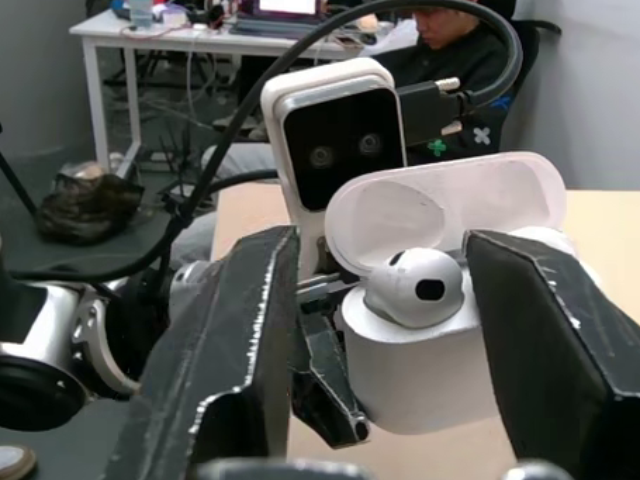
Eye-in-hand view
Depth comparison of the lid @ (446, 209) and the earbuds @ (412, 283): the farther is the lid.
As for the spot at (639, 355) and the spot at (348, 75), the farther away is the spot at (348, 75).
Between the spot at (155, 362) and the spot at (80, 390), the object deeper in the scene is the spot at (80, 390).
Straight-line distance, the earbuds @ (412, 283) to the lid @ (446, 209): 0.036 metres.
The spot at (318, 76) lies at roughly 0.183 metres from the camera.
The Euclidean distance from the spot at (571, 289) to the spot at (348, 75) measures 0.131 metres.
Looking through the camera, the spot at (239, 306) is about 0.068 metres away.
